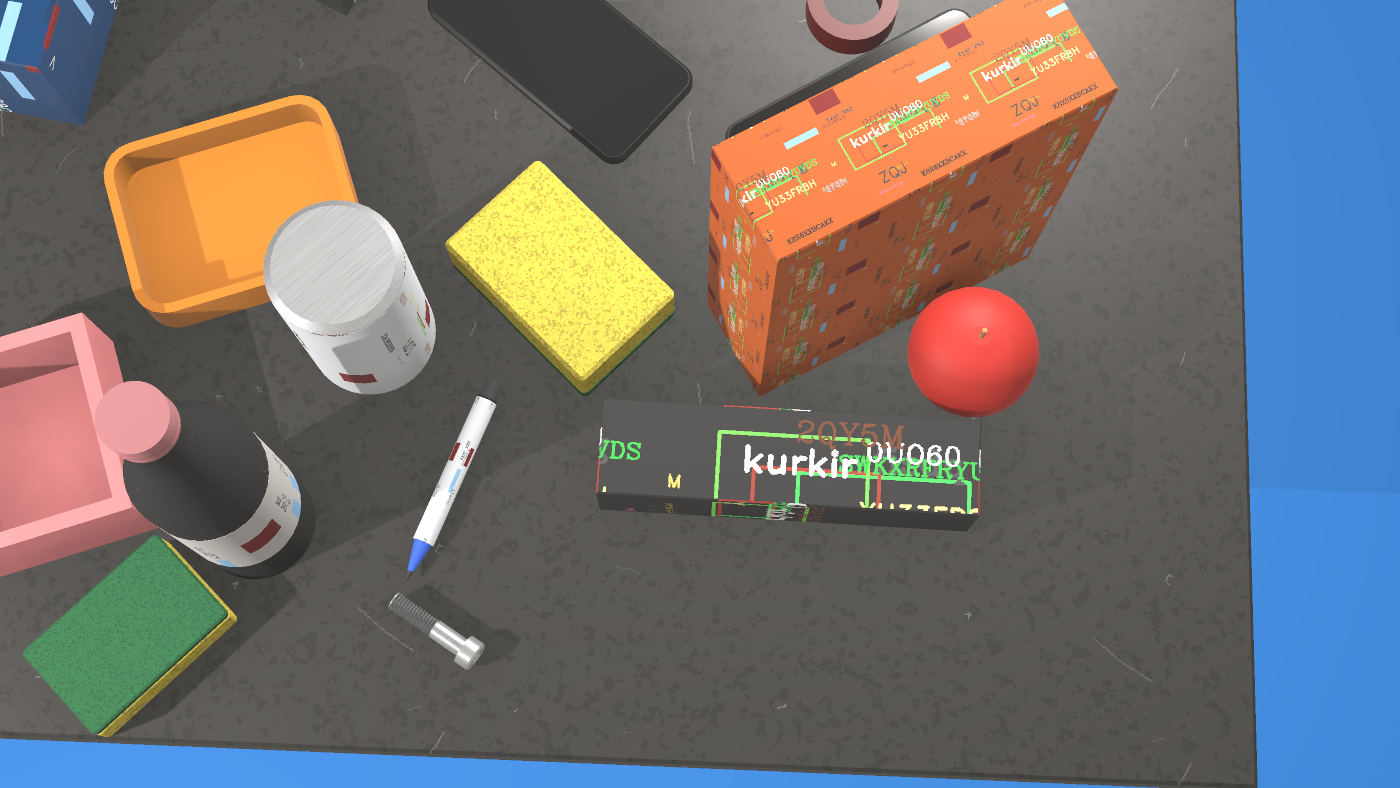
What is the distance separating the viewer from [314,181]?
3.427ft

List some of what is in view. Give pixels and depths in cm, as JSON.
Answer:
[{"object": "sponge", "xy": [561, 277], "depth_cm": 99.9}, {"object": "marker", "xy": [454, 471], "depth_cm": 99.8}]

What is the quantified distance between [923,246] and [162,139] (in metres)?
0.410

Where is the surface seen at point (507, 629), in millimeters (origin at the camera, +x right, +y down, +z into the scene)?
(-97, 119, 990)

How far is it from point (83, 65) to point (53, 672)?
32.2 centimetres

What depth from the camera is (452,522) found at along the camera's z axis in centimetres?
100.3

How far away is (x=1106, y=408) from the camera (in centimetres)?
101.9

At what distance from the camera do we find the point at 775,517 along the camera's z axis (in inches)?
39.22

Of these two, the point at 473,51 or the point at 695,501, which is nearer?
the point at 695,501

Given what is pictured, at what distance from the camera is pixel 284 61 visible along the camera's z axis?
106.4 centimetres

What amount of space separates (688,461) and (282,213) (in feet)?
0.863

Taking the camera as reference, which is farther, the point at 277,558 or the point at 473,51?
the point at 473,51

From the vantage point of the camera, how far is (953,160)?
2.653 ft

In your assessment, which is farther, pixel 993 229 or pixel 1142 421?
pixel 1142 421

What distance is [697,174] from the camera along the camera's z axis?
104.9 centimetres

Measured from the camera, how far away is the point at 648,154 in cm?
105.2

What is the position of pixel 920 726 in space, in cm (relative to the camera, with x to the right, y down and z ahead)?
(11.0, 16.7, 97.9)

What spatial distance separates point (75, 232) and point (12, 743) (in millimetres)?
813
